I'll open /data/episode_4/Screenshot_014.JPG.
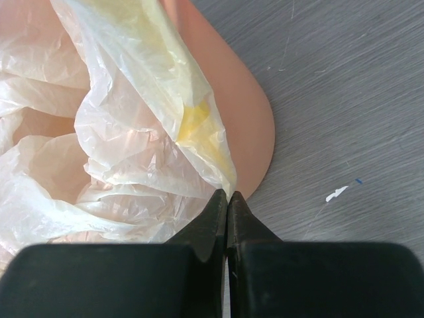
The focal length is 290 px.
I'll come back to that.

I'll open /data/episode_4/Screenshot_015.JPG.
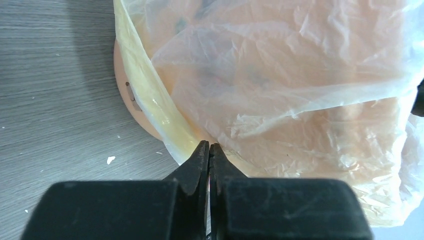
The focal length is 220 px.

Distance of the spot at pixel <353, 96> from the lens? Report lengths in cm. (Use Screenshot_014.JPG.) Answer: 31.4
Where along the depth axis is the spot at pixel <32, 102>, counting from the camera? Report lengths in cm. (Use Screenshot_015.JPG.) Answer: 19.3
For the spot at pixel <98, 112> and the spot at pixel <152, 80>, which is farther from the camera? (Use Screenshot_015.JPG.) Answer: spot at pixel <98, 112>
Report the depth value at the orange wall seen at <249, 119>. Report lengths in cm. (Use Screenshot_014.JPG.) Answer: 29.4
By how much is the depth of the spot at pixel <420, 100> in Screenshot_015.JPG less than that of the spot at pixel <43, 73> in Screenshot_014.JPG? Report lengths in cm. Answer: 9.6
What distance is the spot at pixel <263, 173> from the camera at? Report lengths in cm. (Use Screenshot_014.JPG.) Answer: 33.9
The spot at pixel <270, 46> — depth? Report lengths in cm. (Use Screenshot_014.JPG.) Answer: 37.2
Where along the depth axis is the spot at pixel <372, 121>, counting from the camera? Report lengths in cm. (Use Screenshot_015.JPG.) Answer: 9.0
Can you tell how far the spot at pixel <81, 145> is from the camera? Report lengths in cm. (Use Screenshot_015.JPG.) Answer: 22.4
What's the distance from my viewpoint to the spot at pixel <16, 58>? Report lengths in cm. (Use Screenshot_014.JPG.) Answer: 22.3
